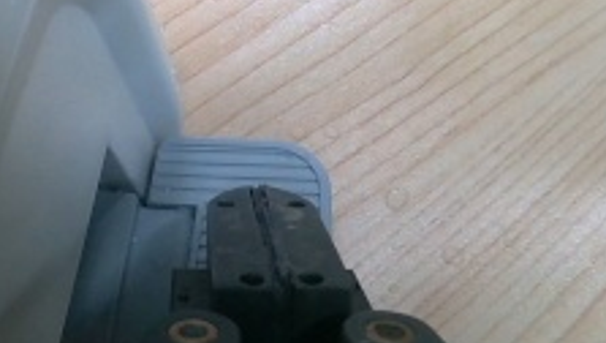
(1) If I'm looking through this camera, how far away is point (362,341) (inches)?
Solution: The camera is 2.7in from point (362,341).
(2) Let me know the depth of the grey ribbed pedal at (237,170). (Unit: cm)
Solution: I'd say 11.4cm.
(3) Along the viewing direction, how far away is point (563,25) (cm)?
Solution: Looks like 14.8cm.
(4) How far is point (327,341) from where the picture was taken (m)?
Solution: About 0.077m.
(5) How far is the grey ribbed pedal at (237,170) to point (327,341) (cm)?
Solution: Somewhere around 4.6cm.
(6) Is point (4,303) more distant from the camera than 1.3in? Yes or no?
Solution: Yes
